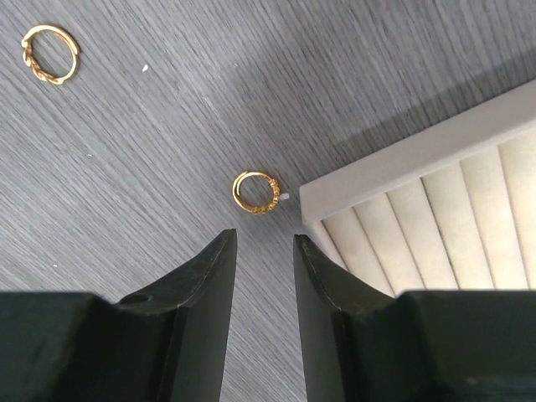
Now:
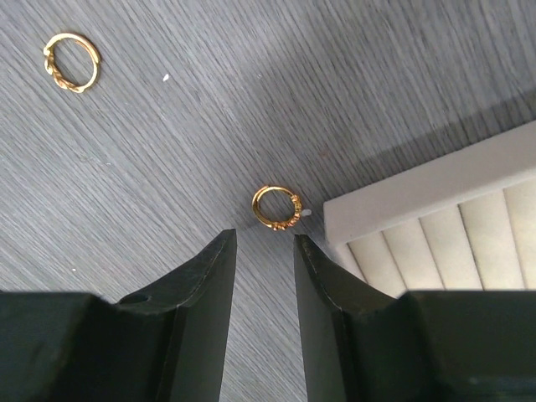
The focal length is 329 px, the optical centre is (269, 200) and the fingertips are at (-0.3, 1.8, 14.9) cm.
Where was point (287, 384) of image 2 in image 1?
[273, 370]
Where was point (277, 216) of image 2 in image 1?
[257, 201]
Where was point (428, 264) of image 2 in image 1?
[398, 239]
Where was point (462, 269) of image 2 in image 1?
[430, 243]
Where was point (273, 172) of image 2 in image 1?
[251, 158]
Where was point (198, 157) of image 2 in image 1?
[178, 145]
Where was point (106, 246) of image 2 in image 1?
[88, 239]
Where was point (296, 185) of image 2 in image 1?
[273, 170]
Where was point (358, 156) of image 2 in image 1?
[330, 139]
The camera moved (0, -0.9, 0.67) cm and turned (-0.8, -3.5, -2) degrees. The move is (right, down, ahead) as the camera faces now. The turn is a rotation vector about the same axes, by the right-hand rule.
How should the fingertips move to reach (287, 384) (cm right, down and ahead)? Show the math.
In image 1: (273, 370)
Lens distortion: small
Corrected for the turn = (273, 370) rotated by (0.8, 3.5, 2) degrees = (287, 365)
Shift in y = 365 - 384 = -19 px
Pixels from centre = 365 - 200 = 165 px
Depth = (focal length × move down - pixels from centre × move ahead) / shift = (329 × (-0.9) - 165 × 0.67) / (-19) = (-296.1 - 110.55) / (-19) = -406.65 / (-19) = 21.4 cm
Right of the camera = (x - centre x) × depth / focal length = (287 - 269) × 21.4 / 329 = 1.2 cm
Down from the camera = (y - centre y) × depth / focal length = (384 - 200) × 21.4 / 329 = 12.0 cm
From the fingertips = (right, down, depth) - fingertips = (1.2, 12.0, 21.4) - (-0.3, 1.8, 14.9) = (1.5, 10.2, 6.5) cm
Would the fingertips close on that exact spot? no
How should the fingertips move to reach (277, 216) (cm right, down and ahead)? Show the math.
In image 1: (257, 201)
Lens distortion: small
Corrected for the turn = (257, 201) rotated by (0.8, 3.5, 2) degrees = (277, 196)
Shift in y = 196 - 216 = -20 px
Pixels from centre = 196 - 200 = -4 px
Depth = (focal length × move down - pixels from centre × move ahead) / shift = (329 × (-0.9) - (-4) × 0.67) / (-20) = (-296.1 - (-2.68)) / (-20) = -293.42 / (-20) = 14.7 cm
Right of the camera = (x - centre x) × depth / focal length = (277 - 269) × 14.7 / 329 = 0.4 cm
Down from the camera = (y - centre y) × depth / focal length = (216 - 200) × 14.7 / 329 = 0.7 cm
From the fingertips = (right, down, depth) - fingertips = (0.4, 0.7, 14.7) - (-0.3, 1.8, 14.9) = (0.7, -1.1, -0.2) cm
Would the fingertips close on that exact spot? maybe
